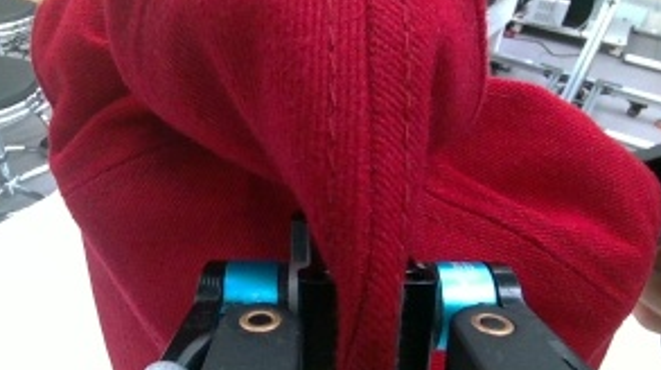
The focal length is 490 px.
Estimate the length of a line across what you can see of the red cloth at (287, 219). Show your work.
Actual span ≈ 13.8 cm
Endpoints: (77, 219), (659, 219)
Apparent span = 659 - 77 = 582 px
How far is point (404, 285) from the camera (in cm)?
8.2
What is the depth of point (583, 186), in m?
0.109
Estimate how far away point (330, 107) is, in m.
0.075
